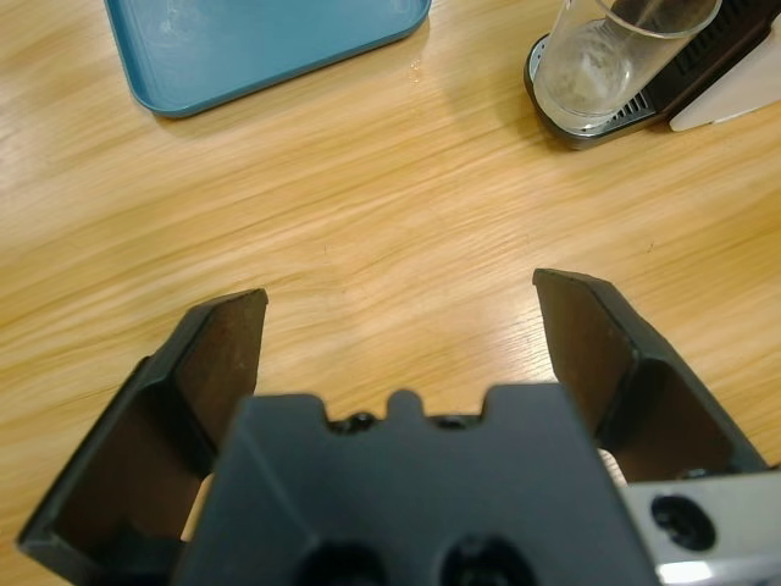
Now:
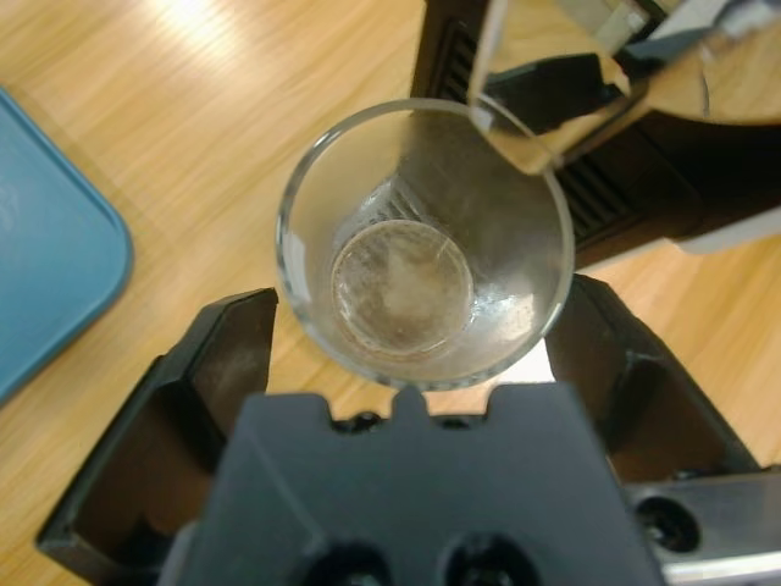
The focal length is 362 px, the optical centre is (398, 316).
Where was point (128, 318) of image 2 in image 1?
[407, 51]
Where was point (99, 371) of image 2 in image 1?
[380, 74]
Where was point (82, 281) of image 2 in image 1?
[391, 20]
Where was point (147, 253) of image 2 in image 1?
[430, 20]
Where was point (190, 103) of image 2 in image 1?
out of view
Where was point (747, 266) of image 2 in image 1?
out of view
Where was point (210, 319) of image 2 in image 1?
on the gripper
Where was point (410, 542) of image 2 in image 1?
on the gripper
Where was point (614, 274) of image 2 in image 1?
[728, 152]
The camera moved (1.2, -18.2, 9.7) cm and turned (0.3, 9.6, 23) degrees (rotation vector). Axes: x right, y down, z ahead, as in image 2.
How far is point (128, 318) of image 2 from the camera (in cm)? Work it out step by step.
Match in image 1: (407, 51)
Lens distortion: small
With the camera's turn undone = (407, 51) rotated by (-0.3, -9.6, -23) degrees = (240, 75)
Shift in y = 75 - 318 = -243 px
Pixels from centre = 75 - 316 = -241 px
Depth = (focal length * move down - pixels from centre * move ahead) / shift = (362 * (-18.2) - (-241) * 9.7) / (-243) = (-6588.4 - (-2337.7)) / (-243) = -4250.7 / (-243) = 17.5 cm
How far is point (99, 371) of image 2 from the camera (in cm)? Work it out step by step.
Match in image 1: (380, 74)
Lens distortion: small
With the camera's turn undone = (380, 74) rotated by (-0.3, -9.6, -23) degrees = (222, 105)
Shift in y = 105 - 371 = -266 px
Pixels from centre = 105 - 316 = -211 px
Depth = (focal length * move down - pixels from centre * move ahead) / shift = (362 * (-18.2) - (-211) * 9.7) / (-266) = (-6588.4 - (-2046.7)) / (-266) = -4541.7 / (-266) = 17.1 cm
